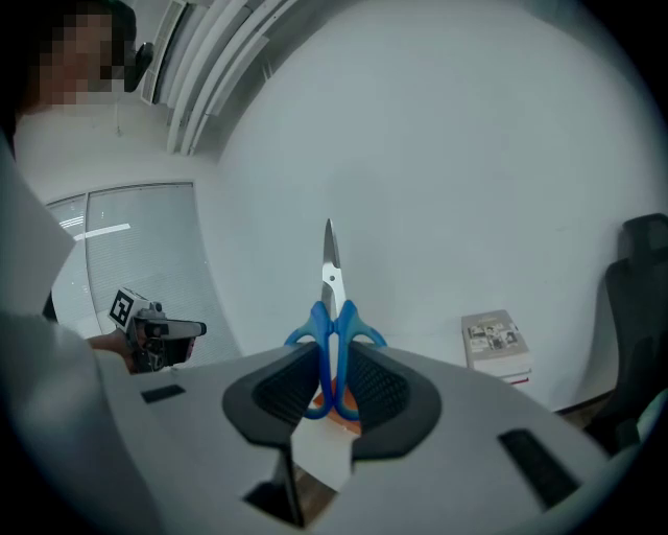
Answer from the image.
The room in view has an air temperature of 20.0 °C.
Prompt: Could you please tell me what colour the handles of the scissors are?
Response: Blue

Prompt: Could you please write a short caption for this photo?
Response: A gripper holds an object upright in a room with plain, pale walls.

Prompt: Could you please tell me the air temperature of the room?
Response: 20.0 °C

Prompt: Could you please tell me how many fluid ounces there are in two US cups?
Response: There are 16 US fluid ounces in two US cups.

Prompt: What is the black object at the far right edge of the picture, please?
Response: An office chair

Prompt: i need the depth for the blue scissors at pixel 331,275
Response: Looking through the camera, the blue scissors at pixel 331,275 is about 134 mm away.

